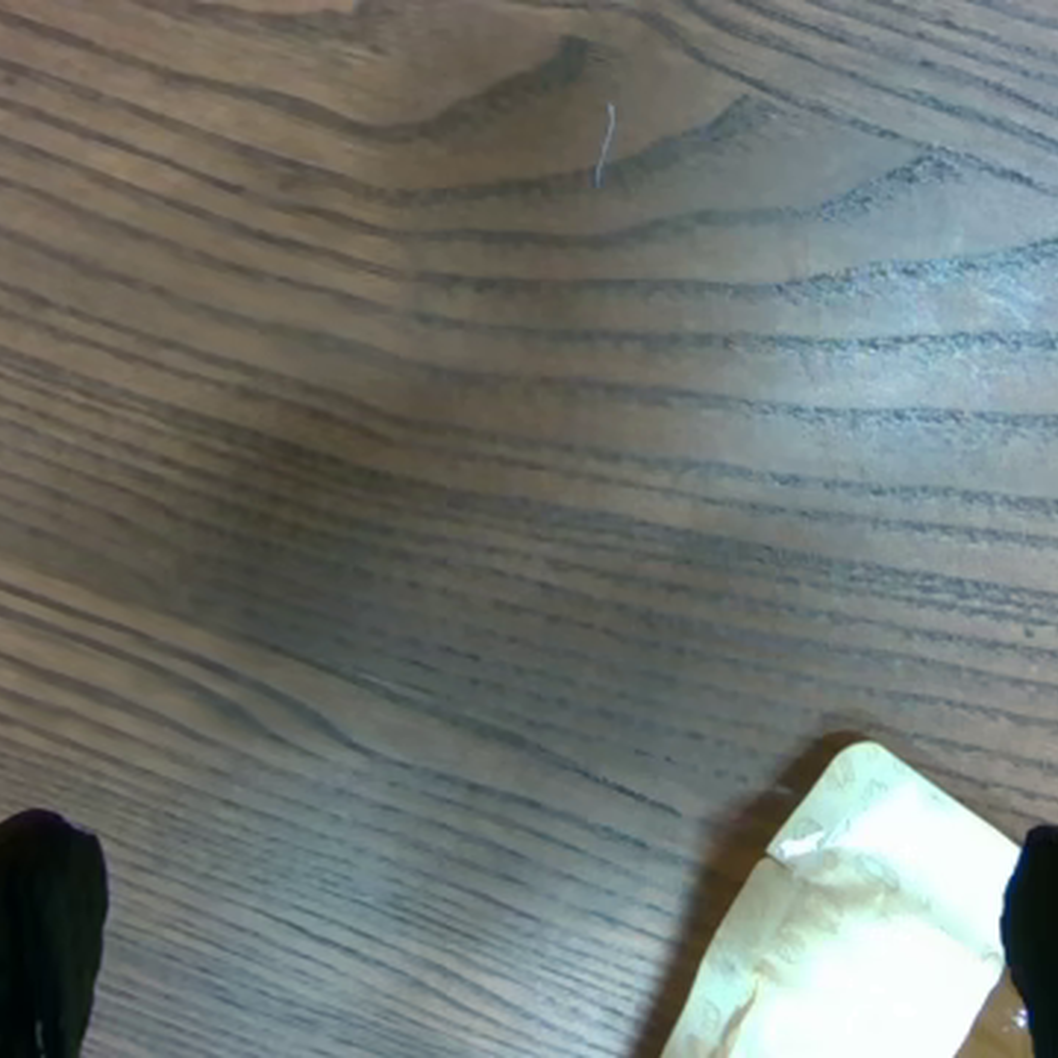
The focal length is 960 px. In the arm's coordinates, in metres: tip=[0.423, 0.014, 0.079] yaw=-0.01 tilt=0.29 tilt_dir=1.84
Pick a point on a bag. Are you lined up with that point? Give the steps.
Bag: at (850, 927)
Spot straight below the gripper: (574, 635)
Gap right in the picture ~ 0.050 m
Gap up in the picture ~ -0.047 m
Picture right, in the arm's axes = (cos(yaw), sin(yaw)) = (cos(-0.01), sin(-0.01)) = (1.000, -0.010)
Picture up, in the arm's axes = (-sin(yaw), cos(yaw)) = (0.010, 1.000)
Move = gap right * picture right + gap up * picture up = 0.050 * (1.000, -0.010) + (-0.047) * (0.010, 1.000) = (0.050, -0.048) m
New position = tip + move = (0.423, 0.014) + (0.050, -0.048) = (0.473, -0.034) m
Length of the move = sqrt(0.050**2 + (-0.048)**2) = 0.069 m
Lined up (within 0.02 m)? 0.069 >= 0.02, so no
